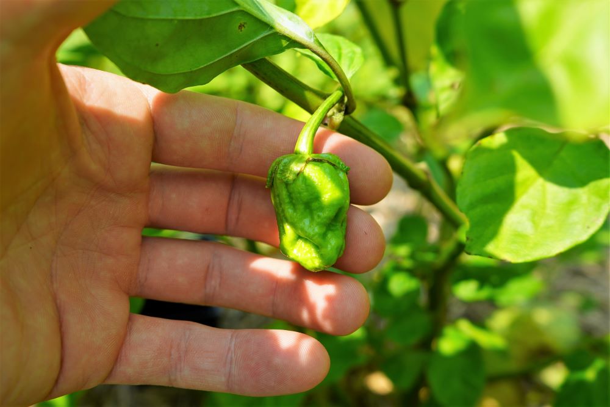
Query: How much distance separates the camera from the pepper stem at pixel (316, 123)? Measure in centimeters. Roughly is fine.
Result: Roughly 21 centimeters from the viewpoint.
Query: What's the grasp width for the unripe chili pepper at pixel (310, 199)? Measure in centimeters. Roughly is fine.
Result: 2 centimeters wide.
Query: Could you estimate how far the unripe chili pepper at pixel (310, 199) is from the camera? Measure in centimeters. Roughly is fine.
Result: I'd estimate 22 centimeters.
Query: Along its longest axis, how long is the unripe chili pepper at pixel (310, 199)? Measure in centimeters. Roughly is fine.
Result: Best guess, 5 centimeters.
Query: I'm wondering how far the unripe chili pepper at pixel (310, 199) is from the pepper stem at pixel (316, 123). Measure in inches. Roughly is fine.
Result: It's about 1 inch.
